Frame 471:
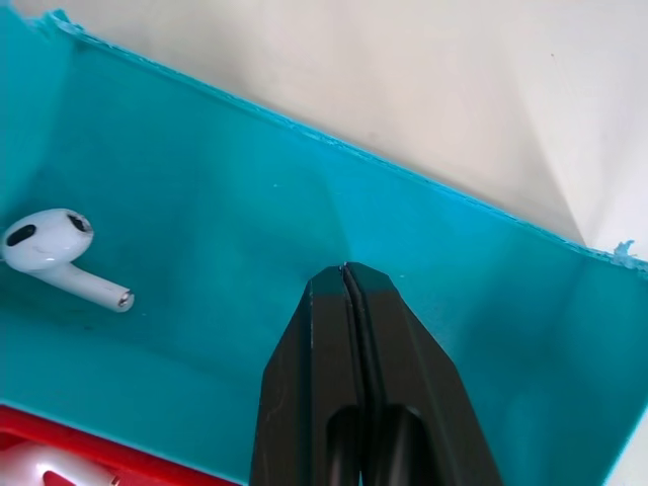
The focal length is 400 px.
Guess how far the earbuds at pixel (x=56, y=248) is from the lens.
9.9 centimetres
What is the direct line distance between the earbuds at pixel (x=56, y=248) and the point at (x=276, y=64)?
7.4 centimetres
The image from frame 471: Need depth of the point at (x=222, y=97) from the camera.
10.8 centimetres
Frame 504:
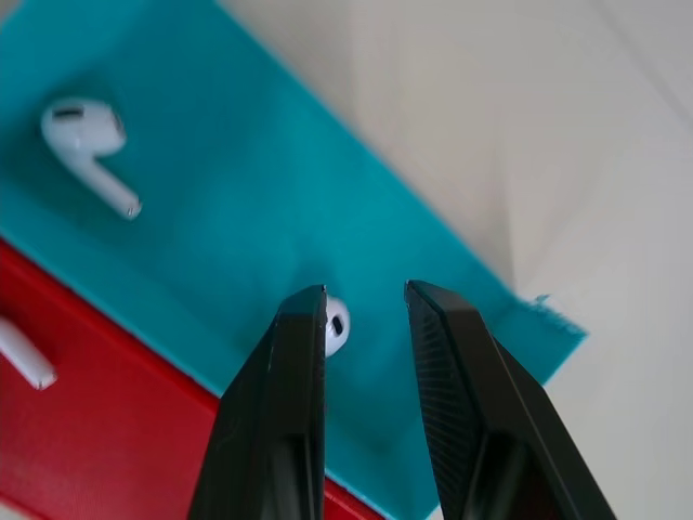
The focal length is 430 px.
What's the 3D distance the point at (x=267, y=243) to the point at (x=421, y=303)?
7.9 centimetres
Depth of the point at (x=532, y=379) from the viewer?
6.5 centimetres
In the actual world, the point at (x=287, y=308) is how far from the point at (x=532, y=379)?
4.4 centimetres
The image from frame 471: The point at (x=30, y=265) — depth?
9.8 centimetres
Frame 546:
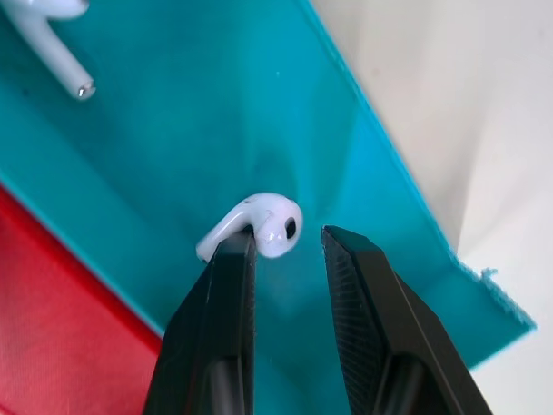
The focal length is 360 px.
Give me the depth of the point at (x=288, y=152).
10.9 centimetres
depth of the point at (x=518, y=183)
13.1 centimetres
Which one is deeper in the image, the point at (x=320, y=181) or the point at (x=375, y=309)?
the point at (x=320, y=181)
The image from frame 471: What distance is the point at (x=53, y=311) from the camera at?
10.6 centimetres
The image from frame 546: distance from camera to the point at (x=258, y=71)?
10.0 centimetres
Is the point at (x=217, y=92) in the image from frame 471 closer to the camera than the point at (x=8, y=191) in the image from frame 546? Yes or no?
no
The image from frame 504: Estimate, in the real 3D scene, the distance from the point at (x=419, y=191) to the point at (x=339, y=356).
7.0 centimetres
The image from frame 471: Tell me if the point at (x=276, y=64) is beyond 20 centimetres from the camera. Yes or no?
no
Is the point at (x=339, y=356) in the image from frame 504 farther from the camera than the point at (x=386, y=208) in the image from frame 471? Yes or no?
yes
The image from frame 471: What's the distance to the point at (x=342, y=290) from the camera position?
7.8 centimetres
